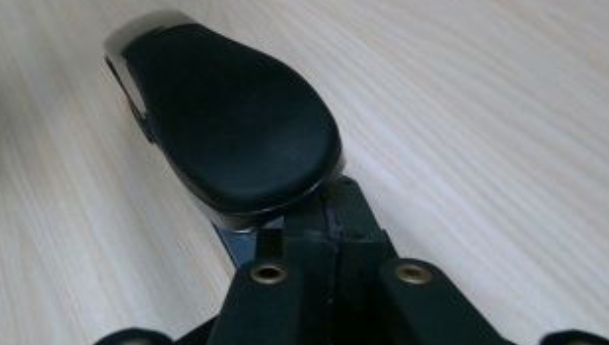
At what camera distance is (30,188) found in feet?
0.863

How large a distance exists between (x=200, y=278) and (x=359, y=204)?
16.0 cm

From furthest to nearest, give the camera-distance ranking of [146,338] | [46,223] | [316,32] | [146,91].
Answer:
[316,32] > [46,223] > [146,91] > [146,338]

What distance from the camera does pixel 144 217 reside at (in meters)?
0.248

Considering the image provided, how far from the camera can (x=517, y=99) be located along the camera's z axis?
0.881ft

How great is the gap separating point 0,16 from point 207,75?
0.302 meters

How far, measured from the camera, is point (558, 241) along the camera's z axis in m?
0.226

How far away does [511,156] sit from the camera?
0.250 meters

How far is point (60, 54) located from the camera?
1.041ft

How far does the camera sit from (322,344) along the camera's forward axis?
0.082m

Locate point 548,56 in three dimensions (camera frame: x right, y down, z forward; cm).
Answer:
(15.5, -7.4, 28.2)

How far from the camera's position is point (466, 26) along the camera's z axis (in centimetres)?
29.9

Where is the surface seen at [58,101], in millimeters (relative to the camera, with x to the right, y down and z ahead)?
(-176, -51, 295)

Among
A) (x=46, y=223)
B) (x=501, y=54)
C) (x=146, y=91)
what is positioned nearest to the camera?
(x=146, y=91)

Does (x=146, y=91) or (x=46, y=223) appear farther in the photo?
(x=46, y=223)

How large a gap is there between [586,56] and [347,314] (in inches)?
11.01

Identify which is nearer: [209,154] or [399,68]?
[209,154]

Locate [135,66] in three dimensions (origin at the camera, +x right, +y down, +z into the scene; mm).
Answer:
(-73, -46, 179)

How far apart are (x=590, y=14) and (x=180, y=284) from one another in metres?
0.313

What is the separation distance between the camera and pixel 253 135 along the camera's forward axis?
0.393 feet

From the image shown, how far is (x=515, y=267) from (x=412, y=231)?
0.171 ft

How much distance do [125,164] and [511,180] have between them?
230 millimetres
